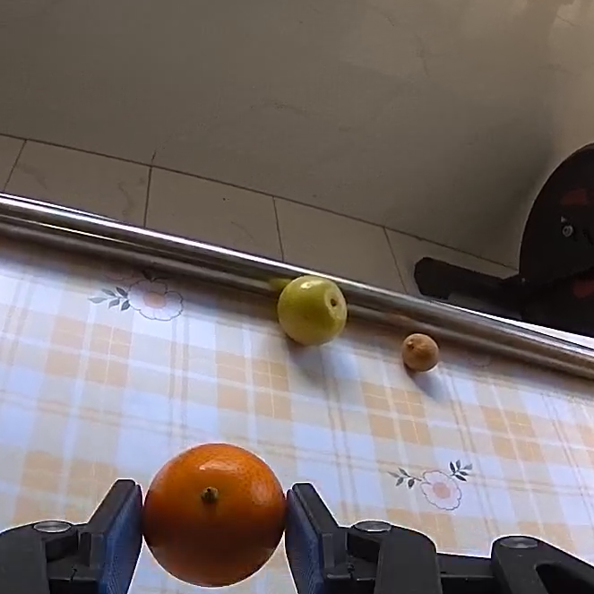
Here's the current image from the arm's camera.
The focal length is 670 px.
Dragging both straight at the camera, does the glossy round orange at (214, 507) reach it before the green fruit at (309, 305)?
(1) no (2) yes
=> 2
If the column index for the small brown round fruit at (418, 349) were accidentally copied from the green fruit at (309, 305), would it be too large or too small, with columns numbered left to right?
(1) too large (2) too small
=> 2
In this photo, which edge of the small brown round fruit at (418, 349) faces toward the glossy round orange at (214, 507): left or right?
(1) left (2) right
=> 1
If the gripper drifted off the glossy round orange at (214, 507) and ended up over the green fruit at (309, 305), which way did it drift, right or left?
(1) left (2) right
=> 2
